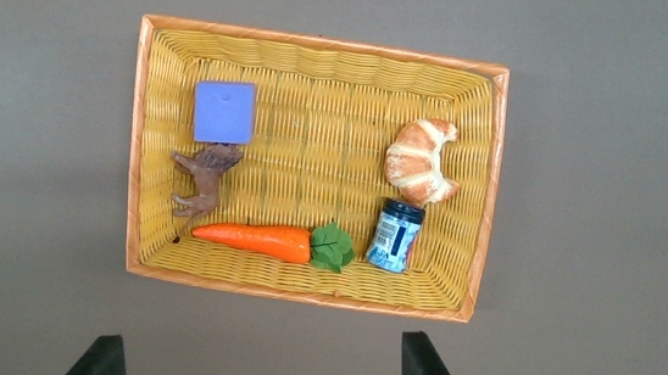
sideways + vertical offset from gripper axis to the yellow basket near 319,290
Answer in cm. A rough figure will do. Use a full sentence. The sideways and vertical offset from the gripper's axis to the yellow basket near 319,290 is 4 cm right and 12 cm down.
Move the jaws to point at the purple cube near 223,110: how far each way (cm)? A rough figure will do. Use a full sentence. Pointing the fingers straight at the purple cube near 223,110 calls for a shift of 6 cm left and 8 cm up.
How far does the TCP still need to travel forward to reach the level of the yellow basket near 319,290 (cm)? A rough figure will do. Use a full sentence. To be level with the yellow basket near 319,290, the gripper must still advance 36 cm.
